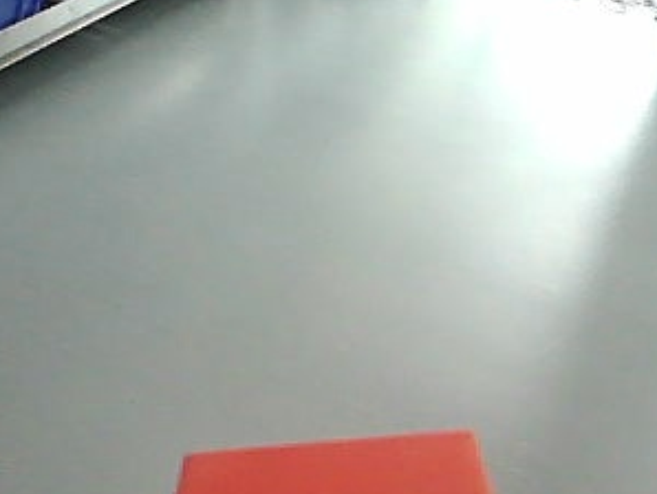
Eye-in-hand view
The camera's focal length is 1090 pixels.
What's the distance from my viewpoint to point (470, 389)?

1.929 metres

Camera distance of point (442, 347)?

2.023 metres

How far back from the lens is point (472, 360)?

2.005 metres

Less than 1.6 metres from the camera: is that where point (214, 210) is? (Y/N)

N

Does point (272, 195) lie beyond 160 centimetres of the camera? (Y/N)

Y

